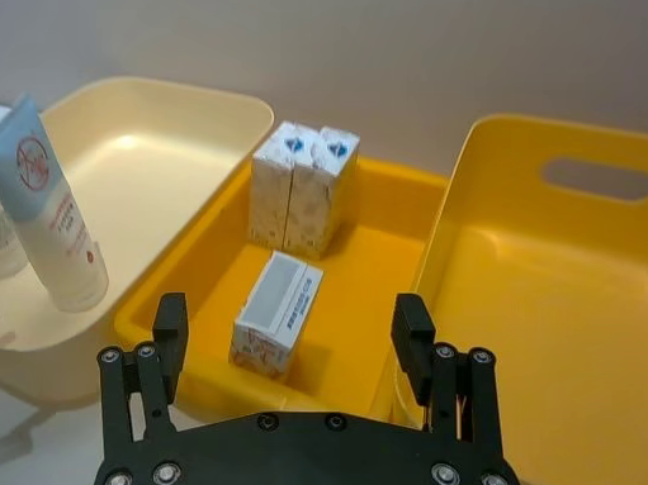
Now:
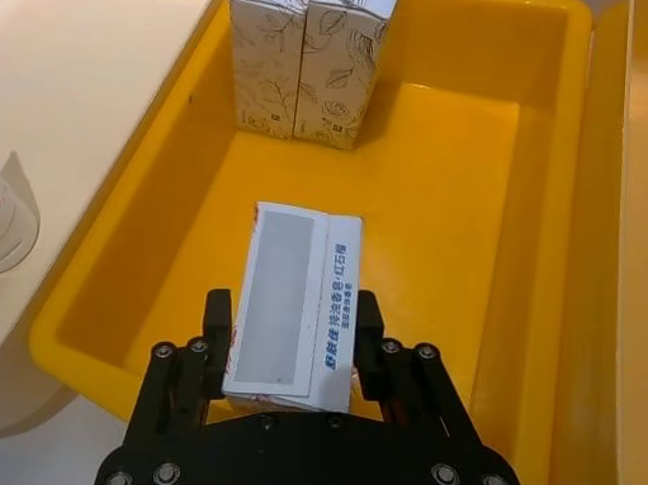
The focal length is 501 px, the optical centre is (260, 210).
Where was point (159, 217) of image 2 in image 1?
[193, 277]
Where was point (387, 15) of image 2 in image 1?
[336, 174]
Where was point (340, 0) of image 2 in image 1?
[312, 165]
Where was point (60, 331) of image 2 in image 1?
[132, 319]
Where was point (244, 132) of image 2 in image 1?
[251, 243]
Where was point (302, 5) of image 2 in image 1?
[291, 165]
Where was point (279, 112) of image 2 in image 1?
[275, 229]
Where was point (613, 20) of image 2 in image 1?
[453, 188]
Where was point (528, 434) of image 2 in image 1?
[387, 384]
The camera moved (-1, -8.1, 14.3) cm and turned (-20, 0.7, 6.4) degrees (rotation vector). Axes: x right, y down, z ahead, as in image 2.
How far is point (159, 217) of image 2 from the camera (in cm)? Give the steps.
Same point in image 1: (193, 277)
Lens distortion: small
With the camera's turn undone = (193, 277) rotated by (20, -0.7, -6.4) degrees = (184, 108)
Parallax in y = 108 - 217 = -109 px
Pixels from centre = 108 - 210 = -102 px
Depth = (focal length * move down - pixels from centre * move ahead) / parallax = (501 * (-8.1) - (-102) * 14.3) / (-109) = (-4058.1 - (-1458.6)) / (-109) = -2599.5 / (-109) = 23.8 cm
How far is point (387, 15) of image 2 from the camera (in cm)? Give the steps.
Same point in image 1: (336, 174)
Lens distortion: small
With the camera's turn undone = (336, 174) rotated by (20, -0.7, -6.4) degrees = (321, -23)
Parallax in x = 321 - 387 = -66 px
Pixels from centre = 321 - 260 = 61 px
Depth = (focal length * move right - pixels from centre * move ahead) / parallax = (501 * (-1) - 61 * 14.3) / (-66) = (-501 - 872.3) / (-66) = -1373.3 / (-66) = 20.8 cm
